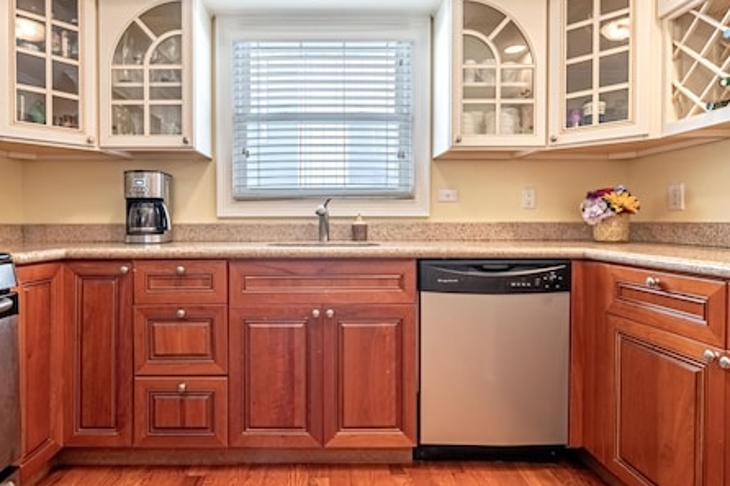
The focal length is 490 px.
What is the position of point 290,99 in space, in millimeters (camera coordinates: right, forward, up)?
(-408, 2567, 779)

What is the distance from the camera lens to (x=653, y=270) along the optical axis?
1.66 m

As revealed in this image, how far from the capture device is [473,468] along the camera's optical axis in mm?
2061

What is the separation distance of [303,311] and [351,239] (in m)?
0.65

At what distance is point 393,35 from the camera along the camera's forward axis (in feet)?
8.44

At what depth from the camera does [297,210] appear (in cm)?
256

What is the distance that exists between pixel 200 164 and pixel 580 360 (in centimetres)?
199

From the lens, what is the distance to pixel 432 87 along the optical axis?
260 cm

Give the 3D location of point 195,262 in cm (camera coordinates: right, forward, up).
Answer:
(-69, 191, -8)

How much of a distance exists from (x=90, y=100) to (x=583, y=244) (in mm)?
2372

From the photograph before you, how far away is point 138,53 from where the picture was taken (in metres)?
2.13

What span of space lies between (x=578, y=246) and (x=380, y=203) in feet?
3.13

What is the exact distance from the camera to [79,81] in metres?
2.05

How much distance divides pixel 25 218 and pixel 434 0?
236 centimetres

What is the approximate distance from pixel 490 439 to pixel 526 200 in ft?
4.02

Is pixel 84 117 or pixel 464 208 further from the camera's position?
pixel 464 208

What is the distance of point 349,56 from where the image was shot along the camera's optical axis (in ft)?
8.46

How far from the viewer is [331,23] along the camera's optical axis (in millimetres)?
2530

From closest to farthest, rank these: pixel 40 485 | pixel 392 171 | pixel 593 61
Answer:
pixel 40 485, pixel 593 61, pixel 392 171

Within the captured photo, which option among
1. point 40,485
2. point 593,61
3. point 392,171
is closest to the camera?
point 40,485

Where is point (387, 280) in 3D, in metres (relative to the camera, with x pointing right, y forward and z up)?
(0.08, 2.00, -0.15)

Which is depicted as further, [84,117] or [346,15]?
[346,15]

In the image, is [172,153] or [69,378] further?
[172,153]
